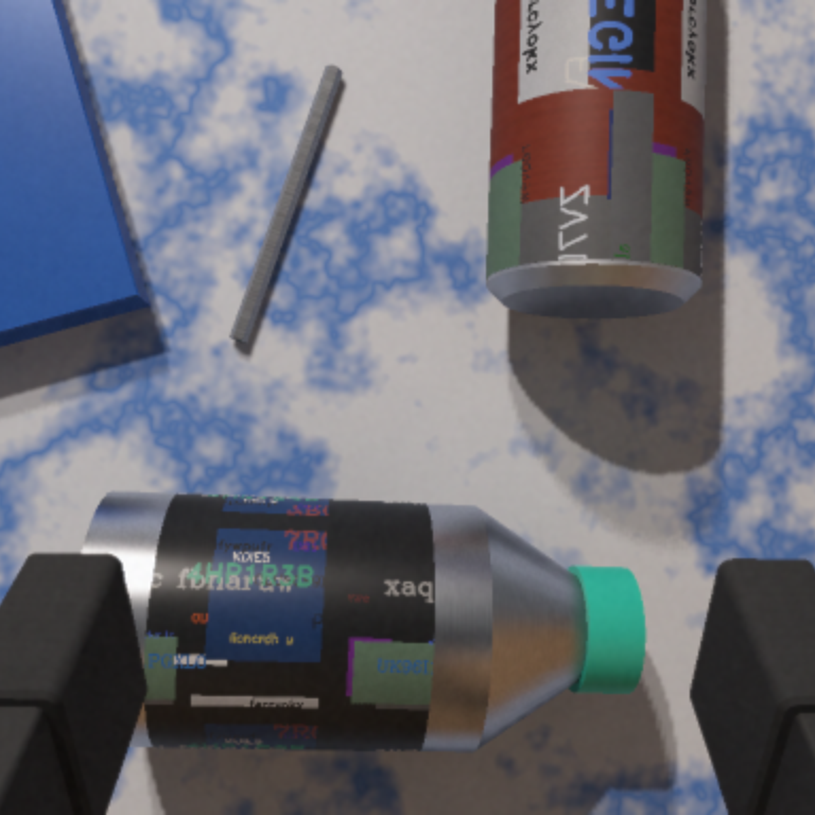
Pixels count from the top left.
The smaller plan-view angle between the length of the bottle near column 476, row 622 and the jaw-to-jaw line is 2°.
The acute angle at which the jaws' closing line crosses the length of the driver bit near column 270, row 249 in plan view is 72°.
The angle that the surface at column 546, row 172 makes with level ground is 40°.
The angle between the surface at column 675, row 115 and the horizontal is 28°.
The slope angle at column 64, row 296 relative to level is 0°.
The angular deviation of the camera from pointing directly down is 6°.
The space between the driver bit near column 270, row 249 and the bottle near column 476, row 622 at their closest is 4.4 cm.
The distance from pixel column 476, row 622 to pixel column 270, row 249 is 11.5 cm.
